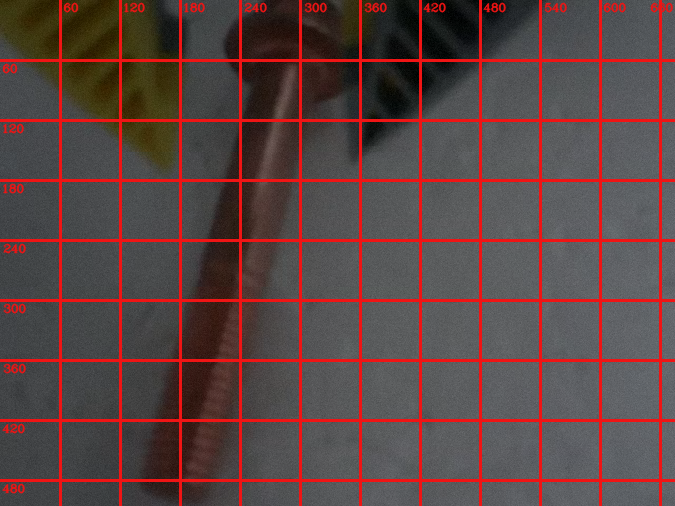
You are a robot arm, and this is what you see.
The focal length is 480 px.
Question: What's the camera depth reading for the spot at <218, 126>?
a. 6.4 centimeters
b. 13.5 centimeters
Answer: b

